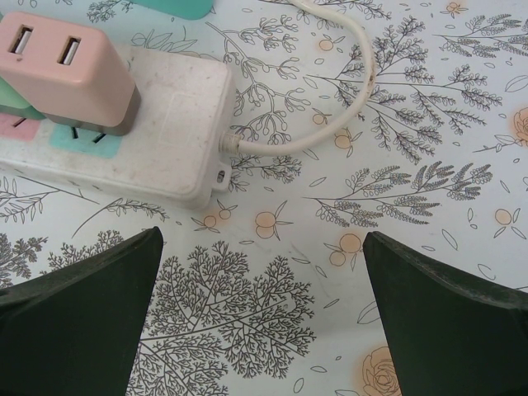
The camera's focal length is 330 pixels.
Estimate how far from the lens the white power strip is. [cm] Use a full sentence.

The white power strip sits 15.6 cm from the camera.

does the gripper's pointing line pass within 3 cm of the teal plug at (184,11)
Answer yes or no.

No.

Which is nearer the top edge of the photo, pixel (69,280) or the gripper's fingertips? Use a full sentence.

The gripper's fingertips are nearer the top of the photo than pixel (69,280).

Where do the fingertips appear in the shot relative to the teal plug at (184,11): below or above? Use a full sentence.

In the shot, the fingertips are below the teal plug at (184,11).

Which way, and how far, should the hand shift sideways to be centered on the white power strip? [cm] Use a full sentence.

In the left-right direction, the white power strip is displaced from the claw by 4.6 cm left.

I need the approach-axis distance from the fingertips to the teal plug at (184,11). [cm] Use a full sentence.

The remaining forward travel before the fingers are even with the teal plug at (184,11) is 15.0 cm.

